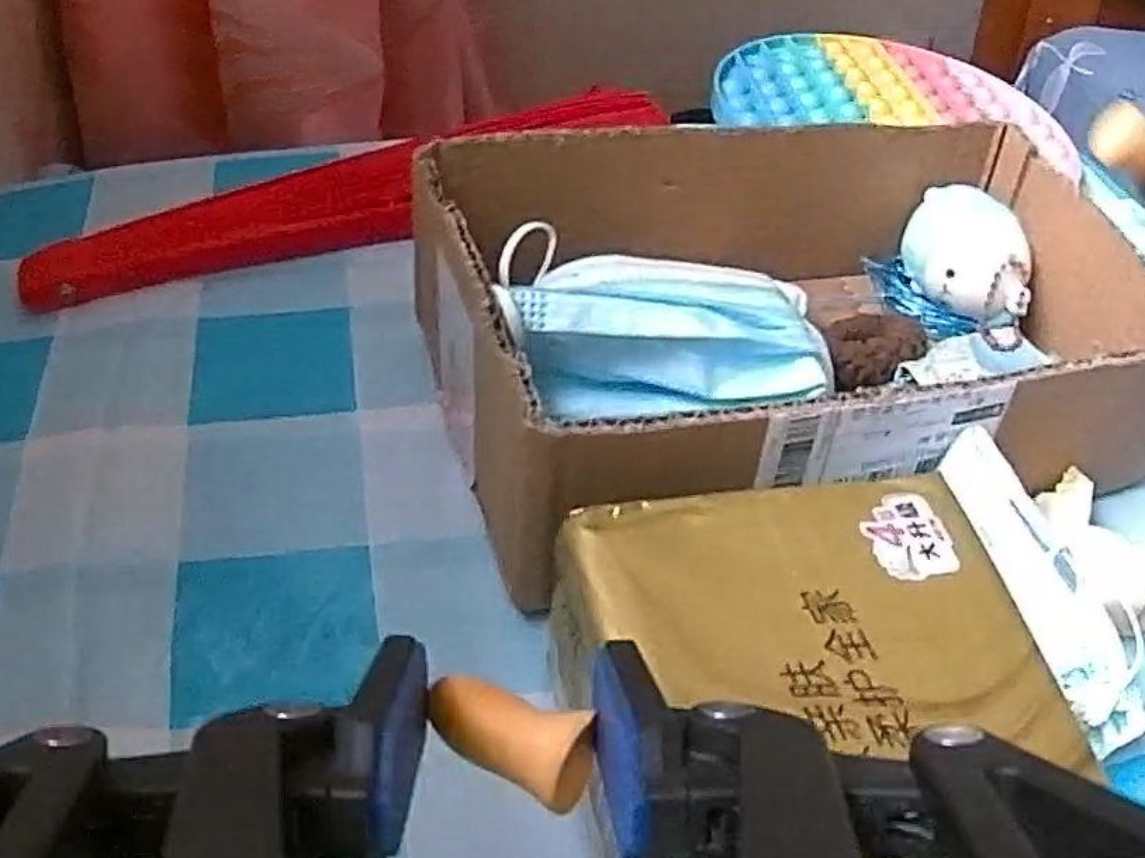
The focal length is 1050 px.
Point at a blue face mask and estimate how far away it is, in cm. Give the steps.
Pixel: (613, 336)
Edge pixels: (499, 310), (831, 386)
Size in pixels = sqrt((831 - 499)^2 + (386 - 310)^2) = 341 px
True size ≈ 8.3 cm
Distance from the camera = focal length * true size / size in pixels = 1050 * 8.3 / 341 = 25.6 cm
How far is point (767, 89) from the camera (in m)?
0.492
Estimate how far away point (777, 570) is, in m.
0.205
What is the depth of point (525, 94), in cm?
115.7
